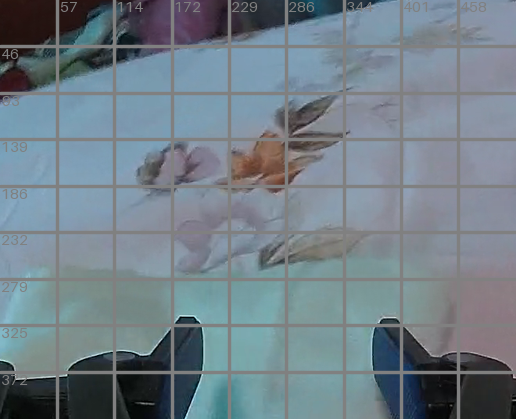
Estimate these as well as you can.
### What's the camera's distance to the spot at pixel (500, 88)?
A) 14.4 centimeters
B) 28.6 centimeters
B

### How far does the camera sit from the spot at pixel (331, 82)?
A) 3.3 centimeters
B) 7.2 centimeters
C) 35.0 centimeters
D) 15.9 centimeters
C

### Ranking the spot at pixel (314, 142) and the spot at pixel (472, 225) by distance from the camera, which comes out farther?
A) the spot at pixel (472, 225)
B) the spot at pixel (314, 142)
B

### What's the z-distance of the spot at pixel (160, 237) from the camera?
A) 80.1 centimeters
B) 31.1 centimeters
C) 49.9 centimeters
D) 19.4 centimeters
B

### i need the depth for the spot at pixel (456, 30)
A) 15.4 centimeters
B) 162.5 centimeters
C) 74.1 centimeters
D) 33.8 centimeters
D

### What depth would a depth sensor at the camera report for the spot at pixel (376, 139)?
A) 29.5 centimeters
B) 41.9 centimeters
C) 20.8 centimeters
A

